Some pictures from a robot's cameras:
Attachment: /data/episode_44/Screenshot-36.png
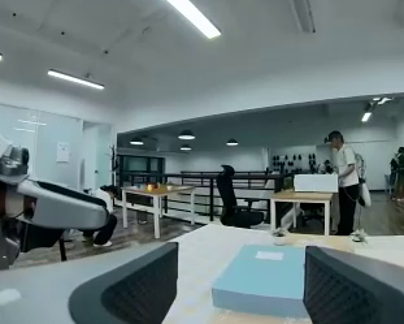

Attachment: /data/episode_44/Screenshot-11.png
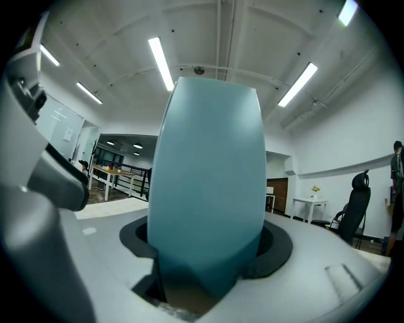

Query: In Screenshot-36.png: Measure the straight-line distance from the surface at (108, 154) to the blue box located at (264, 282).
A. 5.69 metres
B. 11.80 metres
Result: A
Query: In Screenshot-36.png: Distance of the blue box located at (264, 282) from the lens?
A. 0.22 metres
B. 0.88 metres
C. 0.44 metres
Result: C
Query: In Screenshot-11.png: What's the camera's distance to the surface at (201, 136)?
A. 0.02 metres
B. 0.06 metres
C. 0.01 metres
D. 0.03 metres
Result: B
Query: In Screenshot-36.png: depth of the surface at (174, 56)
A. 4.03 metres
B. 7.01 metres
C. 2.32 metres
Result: A
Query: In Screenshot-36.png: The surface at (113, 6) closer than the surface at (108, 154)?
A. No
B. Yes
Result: B
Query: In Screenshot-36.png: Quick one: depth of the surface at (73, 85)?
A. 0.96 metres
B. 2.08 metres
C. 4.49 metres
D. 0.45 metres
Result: C
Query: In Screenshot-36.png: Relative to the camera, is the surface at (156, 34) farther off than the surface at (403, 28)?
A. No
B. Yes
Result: B
